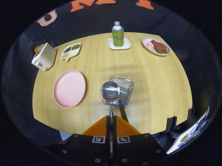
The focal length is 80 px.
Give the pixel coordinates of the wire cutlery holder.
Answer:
(123, 88)

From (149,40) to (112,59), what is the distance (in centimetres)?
32.1

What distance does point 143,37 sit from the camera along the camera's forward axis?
41.5 centimetres

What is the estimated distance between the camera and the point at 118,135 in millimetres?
74

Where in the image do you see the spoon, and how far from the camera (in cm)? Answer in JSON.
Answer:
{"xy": [110, 91], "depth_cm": 15.2}

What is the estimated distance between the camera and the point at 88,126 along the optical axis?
26.0cm

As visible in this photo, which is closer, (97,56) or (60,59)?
(97,56)

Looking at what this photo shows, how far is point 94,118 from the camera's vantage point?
273 mm

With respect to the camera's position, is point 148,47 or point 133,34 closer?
point 148,47

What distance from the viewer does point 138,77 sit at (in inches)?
12.38

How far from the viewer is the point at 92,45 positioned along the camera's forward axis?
0.44 metres

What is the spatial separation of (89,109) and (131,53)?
1.248 ft

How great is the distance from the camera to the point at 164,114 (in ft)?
0.79

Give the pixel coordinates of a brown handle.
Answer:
(123, 111)

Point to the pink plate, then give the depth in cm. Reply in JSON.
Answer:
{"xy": [69, 88], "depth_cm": 32.9}

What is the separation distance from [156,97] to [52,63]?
0.68 m

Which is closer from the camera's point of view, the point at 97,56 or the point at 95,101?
the point at 95,101

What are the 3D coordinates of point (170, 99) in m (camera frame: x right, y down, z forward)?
(0.269, 0.081, 0.259)

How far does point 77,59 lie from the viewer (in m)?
0.41

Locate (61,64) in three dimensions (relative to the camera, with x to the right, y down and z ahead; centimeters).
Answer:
(-32.9, -14.2, 41.3)

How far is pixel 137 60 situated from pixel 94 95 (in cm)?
27.5
